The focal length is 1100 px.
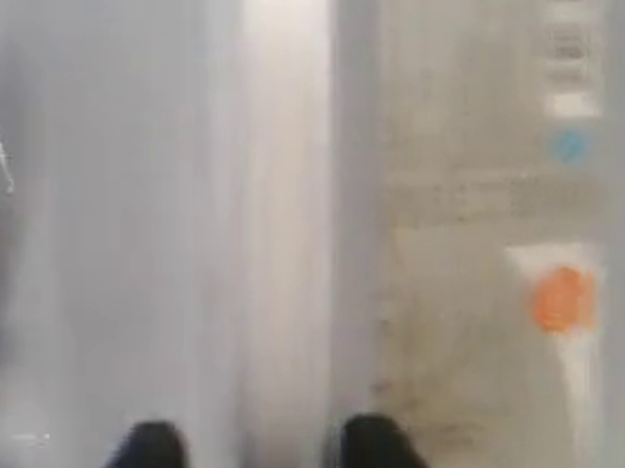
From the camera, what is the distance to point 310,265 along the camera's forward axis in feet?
0.36

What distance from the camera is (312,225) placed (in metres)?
0.11

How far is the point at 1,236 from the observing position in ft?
1.07

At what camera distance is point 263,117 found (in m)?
0.11
